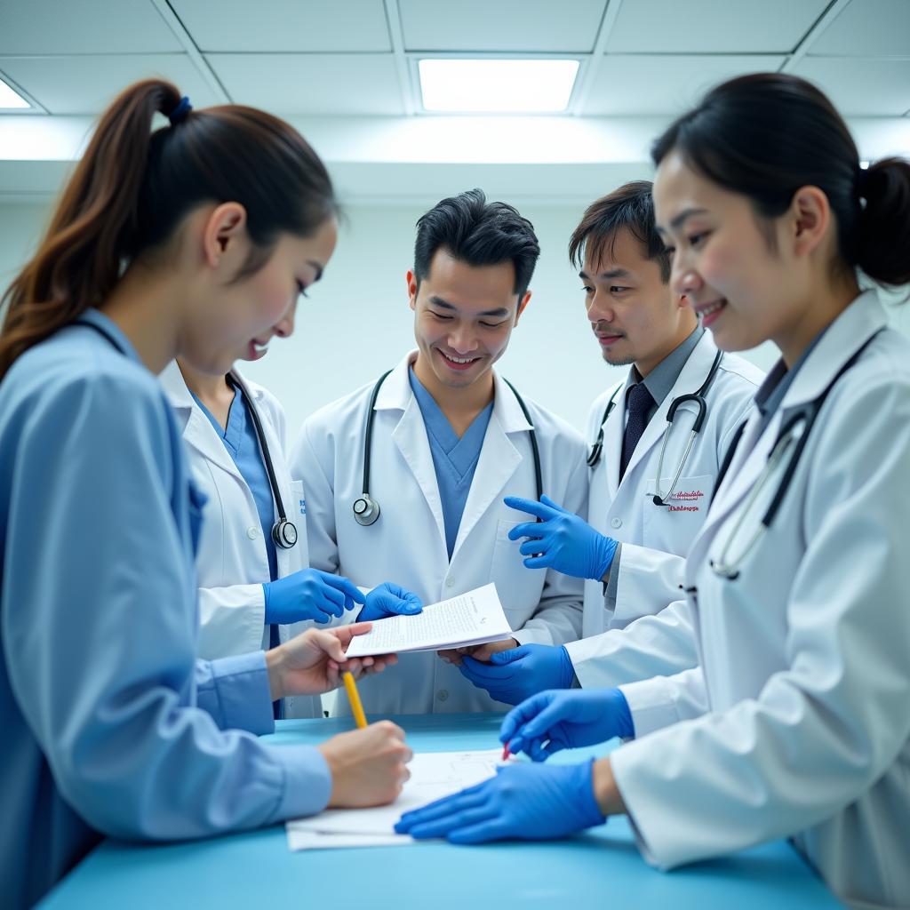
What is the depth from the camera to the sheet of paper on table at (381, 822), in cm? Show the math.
Edges: (316, 849), (501, 749)
Real size across the view ≈ 24.9 cm
Size in the image = sqrt((501 - 316)^2 + (849 - 749)^2) = 210 px
Focal length ≈ 840 px
Depth = focal length * real size / size in the image = 840 * 24.9 / 210 = 99.6 cm
